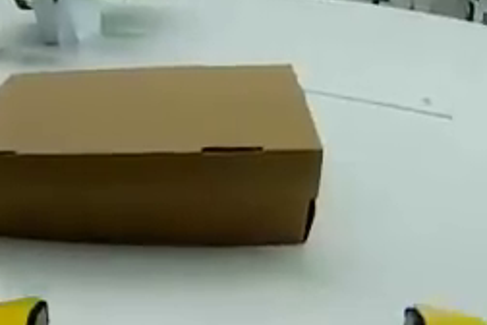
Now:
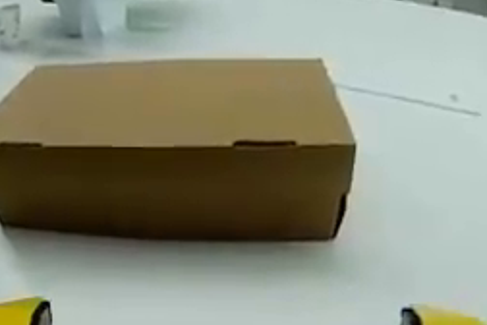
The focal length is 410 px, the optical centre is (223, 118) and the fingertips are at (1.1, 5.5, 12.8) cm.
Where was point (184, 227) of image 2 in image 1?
[157, 233]
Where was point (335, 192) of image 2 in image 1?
[303, 197]
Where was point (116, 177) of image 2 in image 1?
[90, 184]
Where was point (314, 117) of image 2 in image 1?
[284, 123]
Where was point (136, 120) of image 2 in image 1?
[108, 128]
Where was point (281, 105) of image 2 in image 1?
[250, 111]
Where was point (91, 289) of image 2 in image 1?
[71, 296]
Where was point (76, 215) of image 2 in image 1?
[52, 223]
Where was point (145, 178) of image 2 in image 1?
[118, 185]
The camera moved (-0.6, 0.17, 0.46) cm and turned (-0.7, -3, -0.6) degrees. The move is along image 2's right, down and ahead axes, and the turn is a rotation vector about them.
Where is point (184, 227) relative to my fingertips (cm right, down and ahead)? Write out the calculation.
Same point in image 1: (157, 233)
Lens distortion: small
Without the rotation = (157, 233) rotated by (0.7, 3, 0.6) degrees = (178, 226)
Disparity in x = 178 - 184 = -6 px, too small to triangulate
Depth ≈ 30.4 cm
Right of the camera ≈ -2.9 cm
Down from the camera ≈ 8.3 cm
Offset = (right, down, depth) - fingertips = (-2.9, 8.3, 30.4) - (1.1, 5.5, 12.8) = (-4.0, 2.8, 17.6) cm
Would closing now pinch that exact spot? no
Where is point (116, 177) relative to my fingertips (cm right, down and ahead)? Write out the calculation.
Same point in image 1: (90, 184)
Lens distortion: small
Without the rotation = (90, 184) rotated by (0.7, 3, 0.6) degrees = (113, 177)
Disparity in x = 113 - 116 = -3 px, too small to triangulate
Depth ≈ 28.2 cm
Right of the camera = (x - centre x) · depth / focal length = (116 - 223) · 28.2 / 410 = -7.4 cm
Down from the camera = (y - centre y) · depth / focal length = (177 - 118) · 28.2 / 410 = 4.1 cm
Offset = (right, down, depth) - fingertips = (-7.4, 4.1, 28.2) - (1.1, 5.5, 12.8) = (-8.5, -1.4, 15.4) cm
Would closing now pinch that exact spot? no
